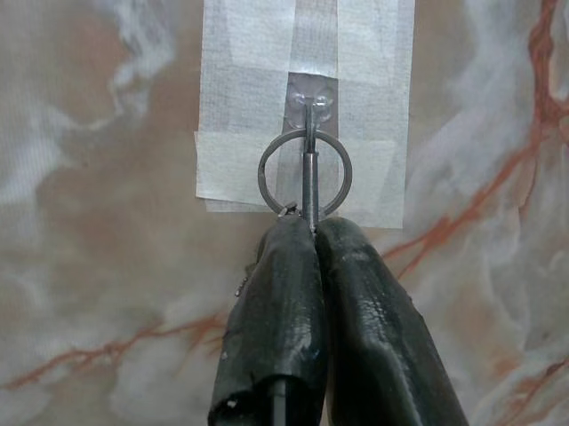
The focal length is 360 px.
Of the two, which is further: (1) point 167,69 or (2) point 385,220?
(2) point 385,220

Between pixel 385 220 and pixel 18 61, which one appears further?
pixel 385 220

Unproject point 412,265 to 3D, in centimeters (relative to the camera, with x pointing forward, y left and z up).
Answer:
(18.5, -6.8, -3.0)

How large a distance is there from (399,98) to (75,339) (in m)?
0.177

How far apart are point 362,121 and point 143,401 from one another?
0.170m

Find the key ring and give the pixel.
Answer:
(304,173)

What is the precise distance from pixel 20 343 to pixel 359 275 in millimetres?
159

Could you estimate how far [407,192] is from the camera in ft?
0.556

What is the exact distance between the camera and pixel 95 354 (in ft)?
0.532

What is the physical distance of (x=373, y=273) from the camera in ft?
0.220

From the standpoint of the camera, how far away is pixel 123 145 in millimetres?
137

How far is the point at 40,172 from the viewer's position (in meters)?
0.133

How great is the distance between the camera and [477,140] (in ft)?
0.557

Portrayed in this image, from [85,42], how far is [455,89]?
0.150 meters

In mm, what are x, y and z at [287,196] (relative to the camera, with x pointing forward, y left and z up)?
(156, -3, 5)

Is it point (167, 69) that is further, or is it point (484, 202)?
point (484, 202)

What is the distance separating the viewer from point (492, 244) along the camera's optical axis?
0.634 ft

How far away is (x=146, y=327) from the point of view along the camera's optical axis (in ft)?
0.535
